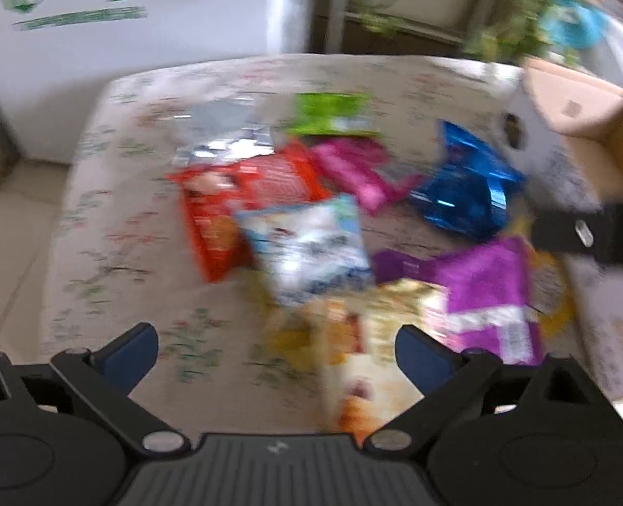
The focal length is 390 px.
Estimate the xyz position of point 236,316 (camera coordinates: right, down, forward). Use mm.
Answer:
(-45, 39, 232)

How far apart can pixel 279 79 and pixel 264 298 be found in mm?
253

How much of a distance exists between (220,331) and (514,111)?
1.052 ft

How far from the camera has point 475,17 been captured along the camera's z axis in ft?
1.77

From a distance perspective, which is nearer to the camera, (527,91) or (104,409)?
(104,409)

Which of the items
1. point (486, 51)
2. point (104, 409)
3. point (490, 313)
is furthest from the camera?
point (486, 51)

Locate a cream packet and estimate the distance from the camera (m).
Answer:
[365,355], 0.167 m

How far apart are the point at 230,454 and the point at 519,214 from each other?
31.9cm

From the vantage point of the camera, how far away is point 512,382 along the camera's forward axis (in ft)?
0.27

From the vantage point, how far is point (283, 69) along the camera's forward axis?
386mm

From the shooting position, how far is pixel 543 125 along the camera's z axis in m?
0.28

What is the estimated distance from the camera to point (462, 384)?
81 mm

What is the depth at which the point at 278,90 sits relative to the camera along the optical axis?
1.196ft

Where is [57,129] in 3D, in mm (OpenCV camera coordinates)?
(-430, -210, 534)

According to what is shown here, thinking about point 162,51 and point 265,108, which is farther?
point 162,51

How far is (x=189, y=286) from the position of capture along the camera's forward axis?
0.24 meters

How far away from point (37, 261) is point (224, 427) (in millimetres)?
546

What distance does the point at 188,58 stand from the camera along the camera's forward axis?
1.326ft
